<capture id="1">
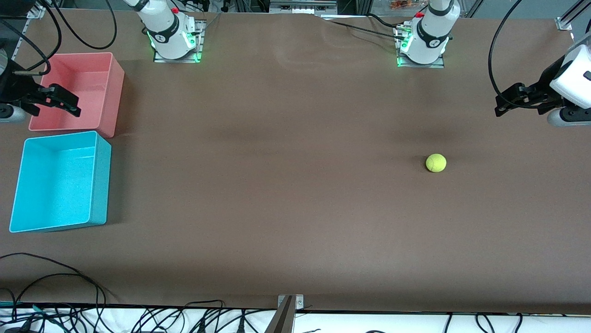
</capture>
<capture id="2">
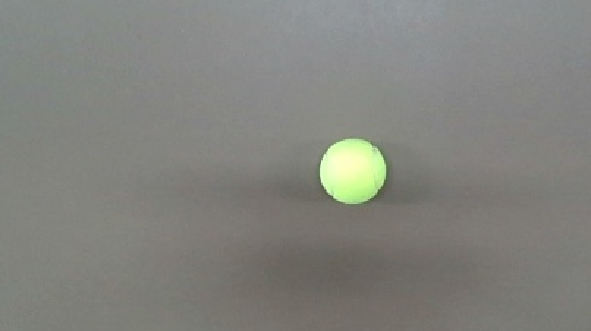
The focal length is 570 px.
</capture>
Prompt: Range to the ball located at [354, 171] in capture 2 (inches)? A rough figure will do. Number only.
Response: 21

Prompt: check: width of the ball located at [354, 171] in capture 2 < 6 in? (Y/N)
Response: Y.

